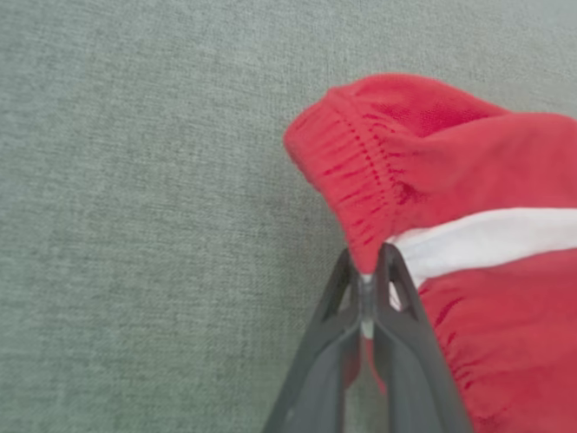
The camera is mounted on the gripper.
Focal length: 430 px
Farther one, the spot at <134, 222> or the spot at <444, 32>? Answer: The spot at <444, 32>.
What depth does the camera see the spot at <502, 88> at? Answer: 205 mm.
Depth to the spot at <193, 326>, please. Answer: 126 mm.
Is the gap between the camera and the spot at <246, 329> smaller than 200 mm? Yes or no? Answer: Yes.
Depth reading at the spot at <217, 422>? Answer: 118 mm.
How far does the spot at <16, 207> lie from the point of view of this shot? Answer: 131 mm.
